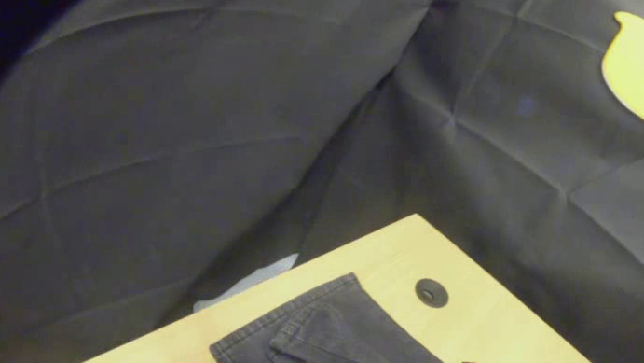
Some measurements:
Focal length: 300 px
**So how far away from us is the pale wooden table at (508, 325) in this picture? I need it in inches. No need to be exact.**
The pale wooden table at (508, 325) sits about 15 in away.

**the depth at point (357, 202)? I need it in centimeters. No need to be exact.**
It's 121 cm away.

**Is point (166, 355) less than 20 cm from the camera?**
no

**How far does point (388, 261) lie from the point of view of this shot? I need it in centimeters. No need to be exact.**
Close to 49 cm.

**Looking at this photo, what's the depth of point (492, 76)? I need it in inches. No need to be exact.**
Close to 27 in.

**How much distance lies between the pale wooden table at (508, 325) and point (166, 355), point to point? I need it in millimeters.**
Around 545 mm.

